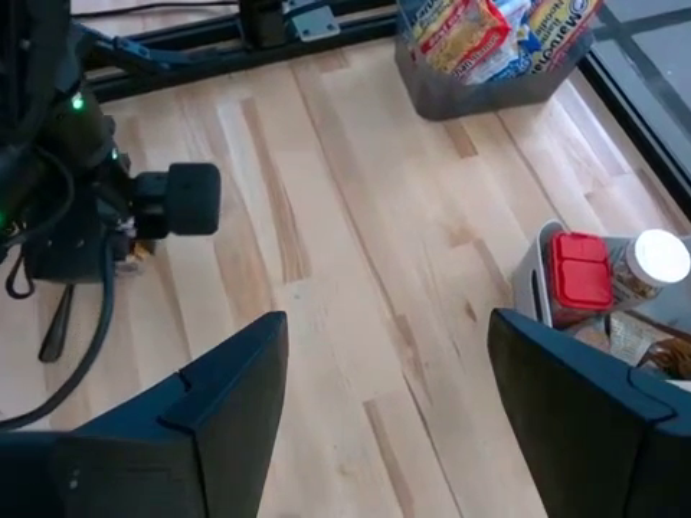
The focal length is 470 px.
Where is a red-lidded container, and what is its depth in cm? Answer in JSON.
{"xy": [579, 259], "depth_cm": 38.6}
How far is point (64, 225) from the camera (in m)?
0.310
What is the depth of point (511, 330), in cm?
9.4
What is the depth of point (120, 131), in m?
0.520
